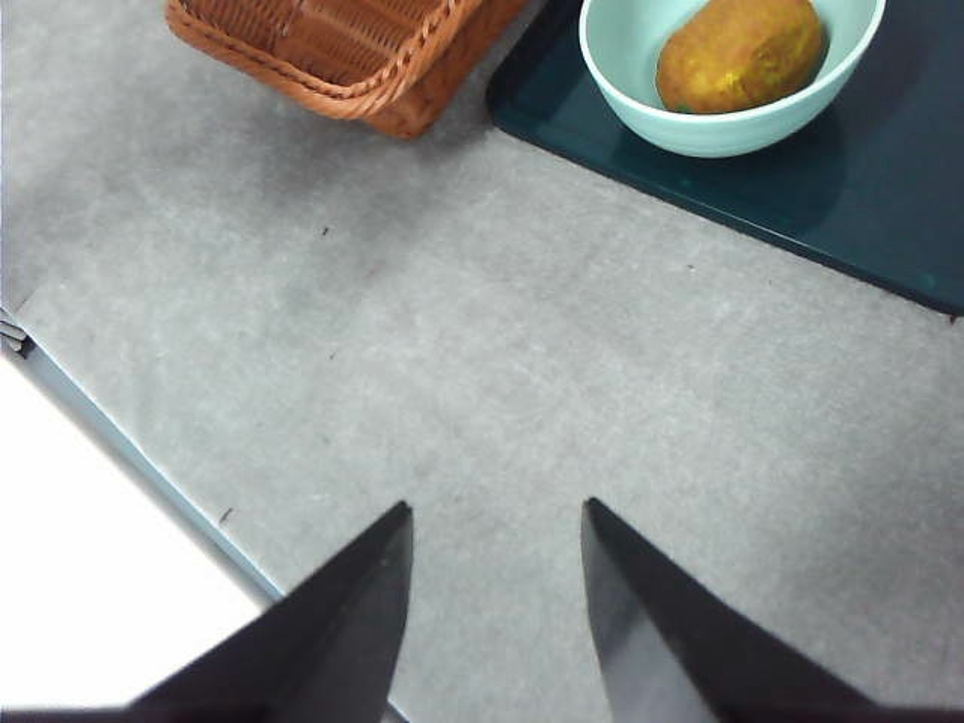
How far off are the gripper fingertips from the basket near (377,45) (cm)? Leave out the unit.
36.2
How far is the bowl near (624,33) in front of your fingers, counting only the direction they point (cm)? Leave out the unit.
24.6
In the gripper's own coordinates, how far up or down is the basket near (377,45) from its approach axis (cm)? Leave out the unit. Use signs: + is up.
9.9
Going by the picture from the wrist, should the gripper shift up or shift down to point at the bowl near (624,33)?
up
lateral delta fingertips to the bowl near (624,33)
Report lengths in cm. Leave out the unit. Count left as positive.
-6.0
